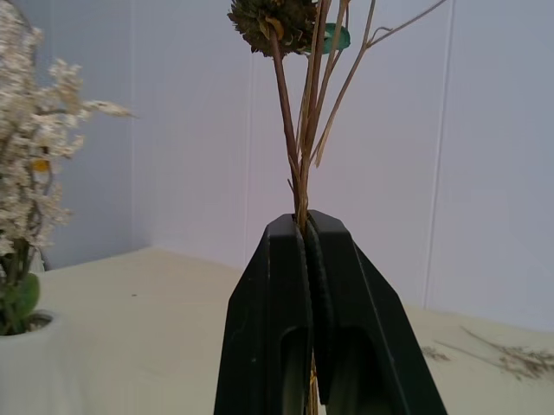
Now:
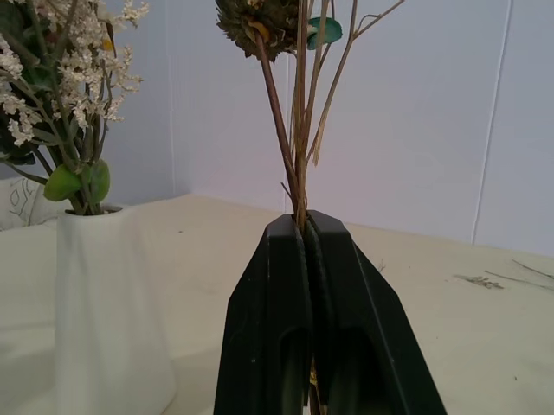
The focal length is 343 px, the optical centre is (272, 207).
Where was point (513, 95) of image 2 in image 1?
[453, 171]
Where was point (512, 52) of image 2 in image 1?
[450, 134]
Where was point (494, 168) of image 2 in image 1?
[440, 236]
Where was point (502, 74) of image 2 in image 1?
[443, 152]
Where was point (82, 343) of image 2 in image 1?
out of view
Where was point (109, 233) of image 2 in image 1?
[32, 352]
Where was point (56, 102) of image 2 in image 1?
out of view
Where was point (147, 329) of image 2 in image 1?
out of view
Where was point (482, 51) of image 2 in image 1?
[425, 131]
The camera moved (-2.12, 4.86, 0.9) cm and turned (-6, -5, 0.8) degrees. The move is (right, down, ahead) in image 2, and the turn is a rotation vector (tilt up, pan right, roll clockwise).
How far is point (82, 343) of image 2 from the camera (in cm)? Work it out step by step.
Match in image 1: out of view, so can't triangulate
Estimated depth ≈ 20.3 cm
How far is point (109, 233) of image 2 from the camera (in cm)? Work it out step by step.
Match in image 1: (32, 352)
Lens distortion: small
Without the rotation = (32, 352) rotated by (6, 5, -0.8) degrees = (83, 308)
Shift in y = 308 - 233 = 75 px
Pixels from centre = 308 - 207 = 101 px
Depth = (focal length × move down - pixels from centre × move ahead) / shift = (343 × 4.86 - 101 × 0.9) / 75 = (1666.98 - 90.9) / 75 = 1576.08 / 75 = 21.0 cm
